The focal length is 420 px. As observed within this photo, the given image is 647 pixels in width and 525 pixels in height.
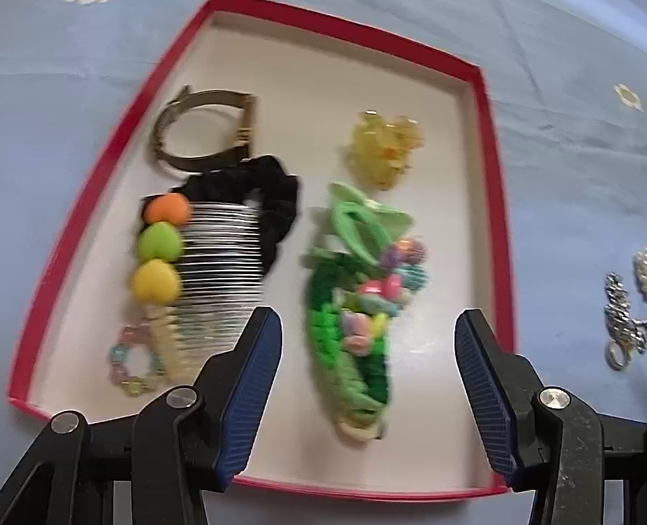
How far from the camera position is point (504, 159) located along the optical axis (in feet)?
0.91

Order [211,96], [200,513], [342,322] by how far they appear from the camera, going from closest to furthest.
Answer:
1. [200,513]
2. [342,322]
3. [211,96]

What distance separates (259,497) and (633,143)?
1.510 ft

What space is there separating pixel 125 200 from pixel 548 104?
1.152 feet

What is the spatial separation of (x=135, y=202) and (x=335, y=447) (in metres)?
0.15

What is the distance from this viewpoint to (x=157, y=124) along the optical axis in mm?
212

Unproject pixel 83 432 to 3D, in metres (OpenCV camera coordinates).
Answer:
(-0.050, 0.036, 0.071)

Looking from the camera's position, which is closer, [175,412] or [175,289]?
[175,412]

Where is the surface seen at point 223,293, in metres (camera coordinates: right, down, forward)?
(-0.043, 0.014, 0.174)

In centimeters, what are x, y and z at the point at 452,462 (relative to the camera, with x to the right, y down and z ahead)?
(6.0, 9.9, 18.0)

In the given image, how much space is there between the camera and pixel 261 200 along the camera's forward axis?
0.651 ft

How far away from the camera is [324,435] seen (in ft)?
0.58

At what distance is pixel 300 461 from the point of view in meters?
0.17

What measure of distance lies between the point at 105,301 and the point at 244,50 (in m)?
0.19

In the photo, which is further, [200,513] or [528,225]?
[528,225]

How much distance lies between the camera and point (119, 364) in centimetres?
16.2

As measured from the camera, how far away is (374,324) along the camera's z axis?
18.3 centimetres

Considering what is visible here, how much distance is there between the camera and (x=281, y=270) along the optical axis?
0.20 meters

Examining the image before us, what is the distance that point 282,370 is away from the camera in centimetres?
18.4

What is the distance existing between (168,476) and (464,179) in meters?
0.25

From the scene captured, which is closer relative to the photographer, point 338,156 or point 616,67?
point 338,156

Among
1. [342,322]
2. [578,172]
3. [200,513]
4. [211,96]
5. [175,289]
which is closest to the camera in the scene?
[200,513]

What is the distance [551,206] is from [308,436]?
23.0 centimetres
